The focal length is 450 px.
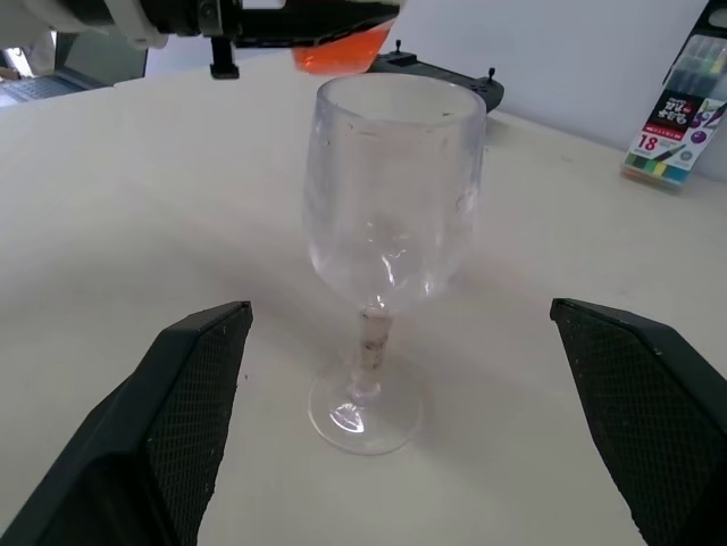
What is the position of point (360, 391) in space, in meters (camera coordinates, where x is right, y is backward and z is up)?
(0.000, -0.263, -0.070)

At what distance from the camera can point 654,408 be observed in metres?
0.069

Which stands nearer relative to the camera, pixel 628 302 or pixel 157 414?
pixel 157 414

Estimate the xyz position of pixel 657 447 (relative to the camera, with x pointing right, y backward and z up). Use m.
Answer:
(0.046, -0.068, -0.027)

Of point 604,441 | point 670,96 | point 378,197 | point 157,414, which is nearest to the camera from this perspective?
point 157,414

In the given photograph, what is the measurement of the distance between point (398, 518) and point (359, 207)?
147 mm

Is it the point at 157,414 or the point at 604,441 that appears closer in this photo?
the point at 157,414

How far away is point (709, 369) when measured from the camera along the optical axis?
2.66 inches

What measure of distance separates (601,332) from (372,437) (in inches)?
7.04

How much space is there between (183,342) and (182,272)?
28.1 cm

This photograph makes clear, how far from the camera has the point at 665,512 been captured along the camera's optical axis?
6.6 cm

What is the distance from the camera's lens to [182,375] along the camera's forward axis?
67mm

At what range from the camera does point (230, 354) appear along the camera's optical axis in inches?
3.51

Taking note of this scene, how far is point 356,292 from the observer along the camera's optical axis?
0.182m

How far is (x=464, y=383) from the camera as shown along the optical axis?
10.73 inches

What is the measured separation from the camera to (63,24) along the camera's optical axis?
0.202 metres

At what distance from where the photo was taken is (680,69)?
0.502 m

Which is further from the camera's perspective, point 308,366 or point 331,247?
point 308,366

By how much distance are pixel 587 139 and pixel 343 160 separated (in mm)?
603

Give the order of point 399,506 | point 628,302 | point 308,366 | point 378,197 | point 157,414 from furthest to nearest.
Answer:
point 628,302 > point 308,366 > point 399,506 > point 378,197 > point 157,414

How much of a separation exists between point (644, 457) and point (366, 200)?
11.2 centimetres

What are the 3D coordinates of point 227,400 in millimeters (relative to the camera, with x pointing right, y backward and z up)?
(-26, -86, -25)

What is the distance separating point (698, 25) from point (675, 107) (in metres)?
0.097
